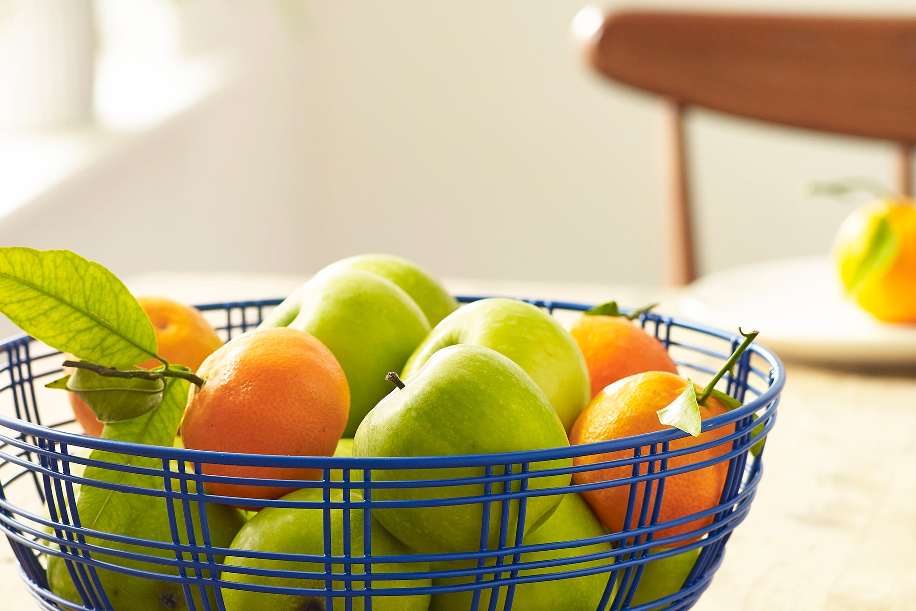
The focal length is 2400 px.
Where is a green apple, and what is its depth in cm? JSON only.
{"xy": [462, 427], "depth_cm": 81.4}
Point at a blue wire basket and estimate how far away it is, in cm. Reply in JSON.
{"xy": [347, 557], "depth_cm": 80.2}
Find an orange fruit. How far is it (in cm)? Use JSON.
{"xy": [268, 406], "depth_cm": 84.4}
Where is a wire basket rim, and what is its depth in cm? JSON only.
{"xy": [375, 463], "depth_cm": 79.7}
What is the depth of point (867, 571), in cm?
106.6
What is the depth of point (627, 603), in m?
0.870
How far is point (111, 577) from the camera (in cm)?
85.9
